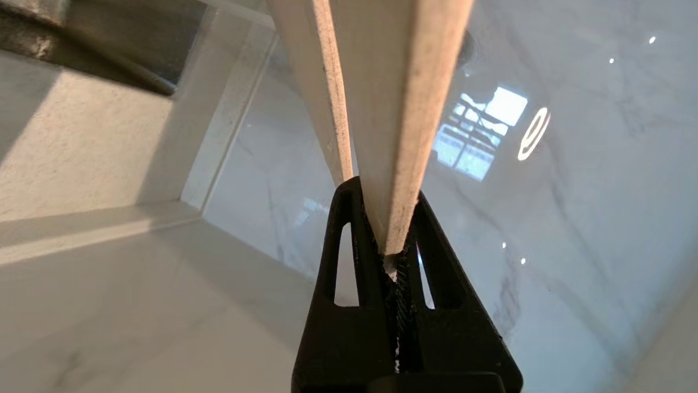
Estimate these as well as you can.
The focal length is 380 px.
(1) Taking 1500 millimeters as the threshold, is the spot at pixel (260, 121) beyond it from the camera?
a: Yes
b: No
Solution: b: No
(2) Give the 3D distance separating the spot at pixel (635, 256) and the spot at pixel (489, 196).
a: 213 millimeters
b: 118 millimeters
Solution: a: 213 millimeters
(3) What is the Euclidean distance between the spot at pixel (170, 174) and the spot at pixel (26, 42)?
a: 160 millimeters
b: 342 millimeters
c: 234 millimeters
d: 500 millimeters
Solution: c: 234 millimeters
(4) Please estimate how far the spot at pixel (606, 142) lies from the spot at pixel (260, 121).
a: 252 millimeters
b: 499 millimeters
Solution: b: 499 millimeters
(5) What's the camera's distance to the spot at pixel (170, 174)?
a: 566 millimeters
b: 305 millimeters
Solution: a: 566 millimeters
